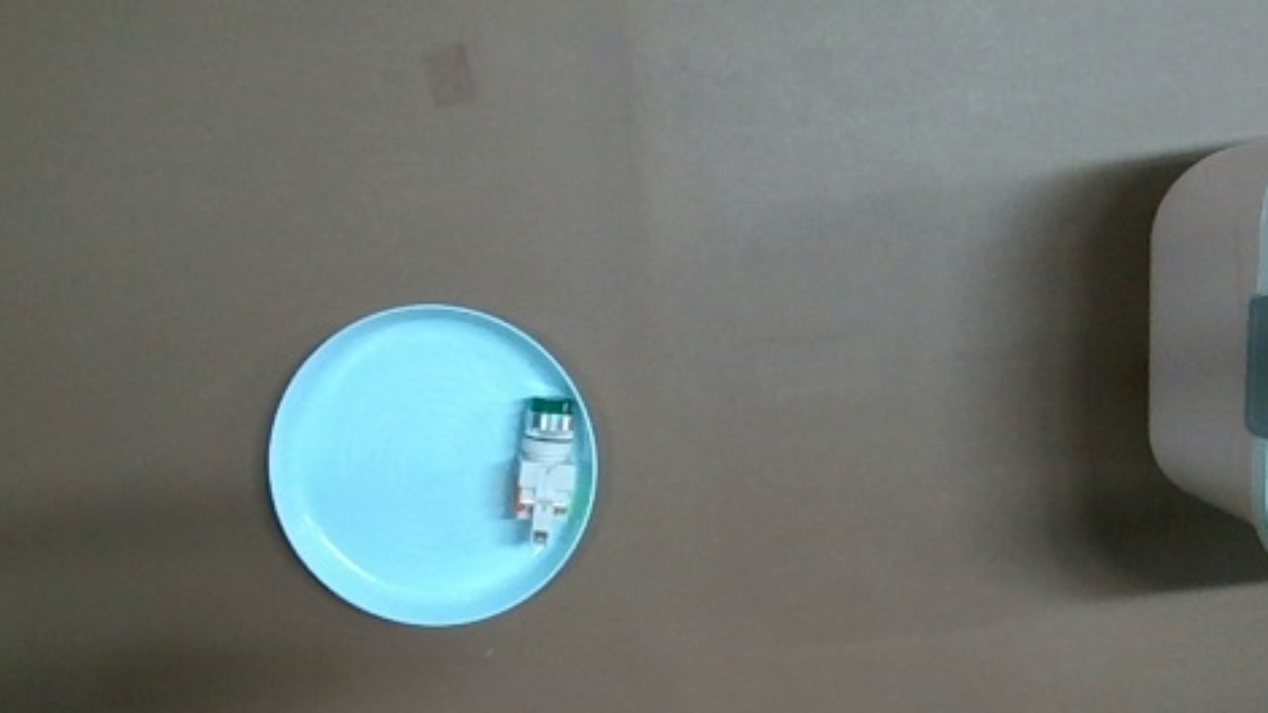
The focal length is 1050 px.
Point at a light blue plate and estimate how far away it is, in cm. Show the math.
Pixel: (399, 418)
Edge pixels: (270, 465), (596, 465)
Apparent size = 596 - 270 = 326 px
True size ≈ 18.4 cm
Depth = focal length · true size / apparent size = 1050 · 18.4 / 326 = 59.3 cm
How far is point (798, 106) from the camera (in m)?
0.563
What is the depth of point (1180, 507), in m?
0.614
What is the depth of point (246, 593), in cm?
61.2
